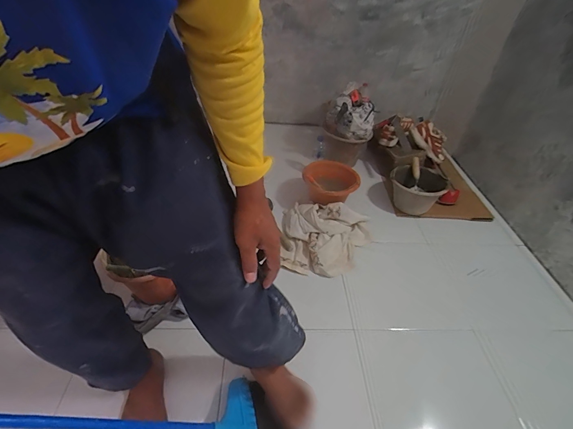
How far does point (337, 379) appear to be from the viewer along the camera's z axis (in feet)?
3.239

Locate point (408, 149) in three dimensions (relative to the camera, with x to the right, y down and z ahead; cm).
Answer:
(64.3, -34.5, 167.6)

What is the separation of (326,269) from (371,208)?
19.32 inches

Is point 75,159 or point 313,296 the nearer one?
point 75,159

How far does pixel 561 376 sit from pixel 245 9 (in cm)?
145.2

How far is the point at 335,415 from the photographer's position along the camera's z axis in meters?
0.915

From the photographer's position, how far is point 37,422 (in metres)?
0.498

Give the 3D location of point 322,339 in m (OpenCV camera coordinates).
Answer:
(0.122, 0.422, 1.070)

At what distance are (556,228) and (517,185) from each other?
0.292 m

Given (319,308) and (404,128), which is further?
(404,128)

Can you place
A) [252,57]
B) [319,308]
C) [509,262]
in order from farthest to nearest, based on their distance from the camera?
[509,262] → [319,308] → [252,57]

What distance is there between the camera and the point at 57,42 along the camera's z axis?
0.188 metres

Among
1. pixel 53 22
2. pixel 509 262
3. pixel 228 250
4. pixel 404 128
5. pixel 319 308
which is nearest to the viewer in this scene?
pixel 53 22

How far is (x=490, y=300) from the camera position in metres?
1.360

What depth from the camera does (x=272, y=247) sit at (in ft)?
1.659

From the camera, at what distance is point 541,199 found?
4.550 feet

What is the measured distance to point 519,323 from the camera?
1.247 metres

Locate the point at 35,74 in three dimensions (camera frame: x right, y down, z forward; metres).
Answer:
(-0.155, -0.087, 0.197)

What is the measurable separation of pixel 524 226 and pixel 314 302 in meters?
1.089

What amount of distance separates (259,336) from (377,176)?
1408 millimetres

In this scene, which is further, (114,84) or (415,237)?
(415,237)

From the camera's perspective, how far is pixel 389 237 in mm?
1457

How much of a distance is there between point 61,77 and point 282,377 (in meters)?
0.766
